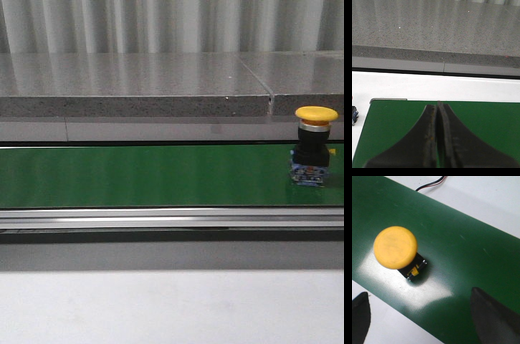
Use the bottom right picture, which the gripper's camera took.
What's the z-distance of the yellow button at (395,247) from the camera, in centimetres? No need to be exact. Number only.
14
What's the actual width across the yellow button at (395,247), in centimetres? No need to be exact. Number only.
4
